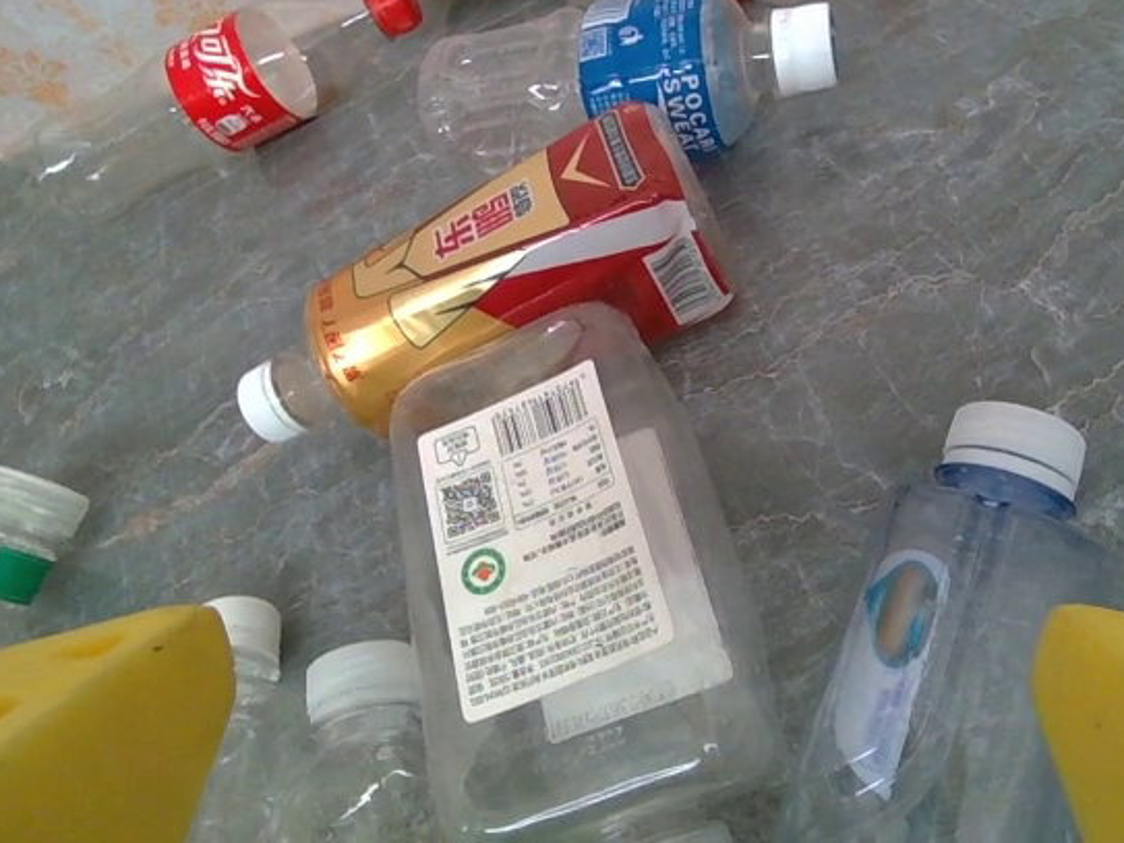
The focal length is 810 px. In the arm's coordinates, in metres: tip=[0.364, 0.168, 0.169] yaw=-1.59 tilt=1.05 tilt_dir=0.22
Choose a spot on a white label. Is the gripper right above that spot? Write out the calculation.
White label: pixel (570, 564)
Spot straight below the gripper: (847, 746)
Offset right in the picture ~ -0.059 m
Offset up in the picture ~ 0.041 m
Picture right, in the arm's axes = (cos(yaw), sin(yaw)) = (cos(-1.59), sin(-1.59)) = (-0.019, -1.000)
Picture up, in the arm's axes = (-sin(yaw), cos(yaw)) = (1.000, -0.019)
Move = offset right * picture right + offset up * picture up = -0.059 * (-0.019, -1.000) + 0.041 * (1.000, -0.019) = (0.042, 0.058) m
Target = tip + move = (0.364, 0.168) + (0.042, 0.058) = (0.406, 0.226) m
Distance to move = sqrt(0.042**2 + 0.058**2) = 0.072 m
Lined up (within 0.02 m)? 0.072 >= 0.02, so no
